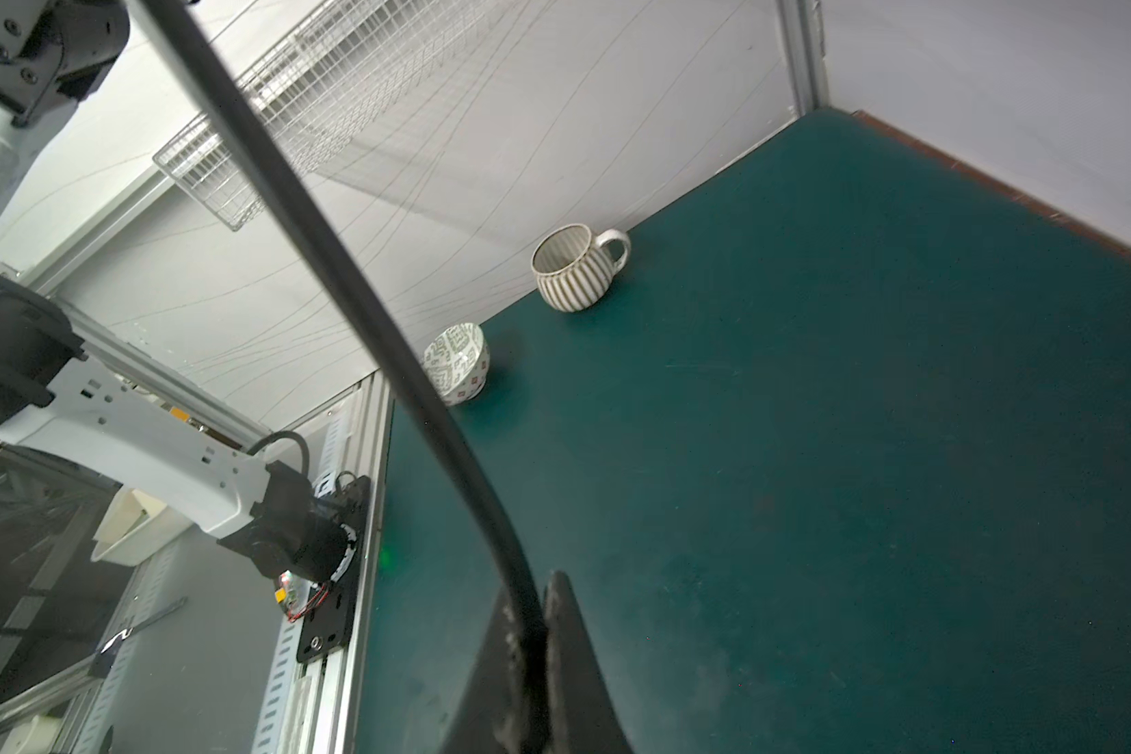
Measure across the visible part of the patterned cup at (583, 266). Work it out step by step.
Actual size ≈ 11.1 cm
Edges: (545, 238), (609, 285)
Size in the image = sqrt((609 - 545)^2 + (285 - 238)^2) = 79 px
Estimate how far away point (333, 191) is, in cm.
62.7
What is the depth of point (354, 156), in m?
0.605
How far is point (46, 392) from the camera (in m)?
0.342
